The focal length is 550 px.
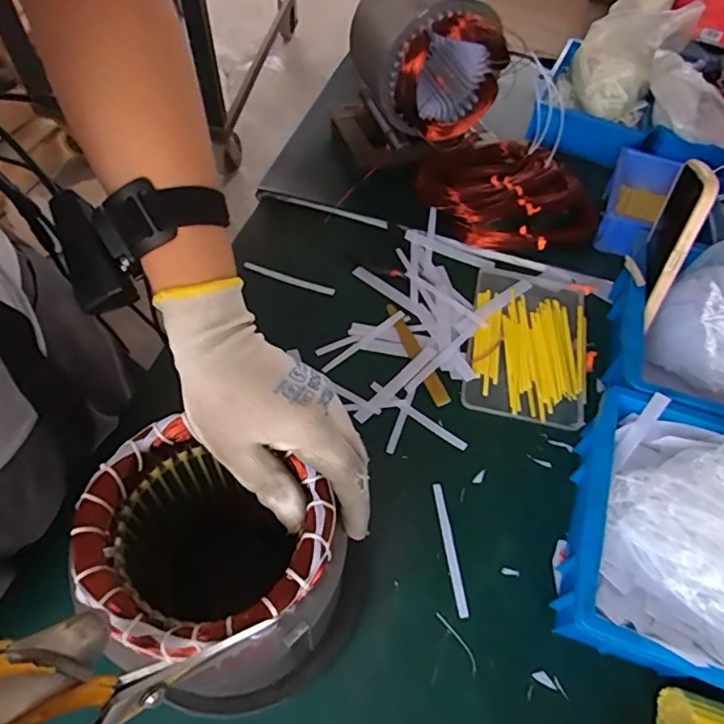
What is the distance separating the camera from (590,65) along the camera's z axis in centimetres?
75.2

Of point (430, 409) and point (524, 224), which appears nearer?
point (430, 409)

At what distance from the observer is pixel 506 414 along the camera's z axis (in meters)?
0.533

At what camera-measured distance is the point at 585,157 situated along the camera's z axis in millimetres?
760

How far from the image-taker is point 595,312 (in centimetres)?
62.1

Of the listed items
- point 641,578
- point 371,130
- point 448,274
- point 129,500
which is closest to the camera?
point 129,500

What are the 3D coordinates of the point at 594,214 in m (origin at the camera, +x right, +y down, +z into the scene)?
(0.291, -0.184, 0.685)

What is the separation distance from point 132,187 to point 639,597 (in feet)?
1.379

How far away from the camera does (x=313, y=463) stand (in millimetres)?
303

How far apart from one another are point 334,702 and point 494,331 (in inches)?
14.57

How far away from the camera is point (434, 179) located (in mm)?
650

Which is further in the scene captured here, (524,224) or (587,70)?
(587,70)

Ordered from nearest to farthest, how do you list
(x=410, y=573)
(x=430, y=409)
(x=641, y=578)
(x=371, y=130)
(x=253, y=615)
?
(x=253, y=615) < (x=641, y=578) < (x=410, y=573) < (x=430, y=409) < (x=371, y=130)

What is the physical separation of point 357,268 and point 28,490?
0.397 meters

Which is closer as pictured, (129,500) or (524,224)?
(129,500)

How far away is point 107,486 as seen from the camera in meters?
0.303

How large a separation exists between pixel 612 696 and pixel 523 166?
1.876 feet

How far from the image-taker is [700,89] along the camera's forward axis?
2.059 feet

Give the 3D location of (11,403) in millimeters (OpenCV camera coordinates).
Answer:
(-207, 25, 324)

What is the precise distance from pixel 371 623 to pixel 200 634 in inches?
7.89

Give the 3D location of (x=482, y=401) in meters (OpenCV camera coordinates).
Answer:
(0.119, 0.040, 0.541)

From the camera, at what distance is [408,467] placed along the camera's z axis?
503 millimetres

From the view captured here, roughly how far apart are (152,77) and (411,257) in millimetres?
384
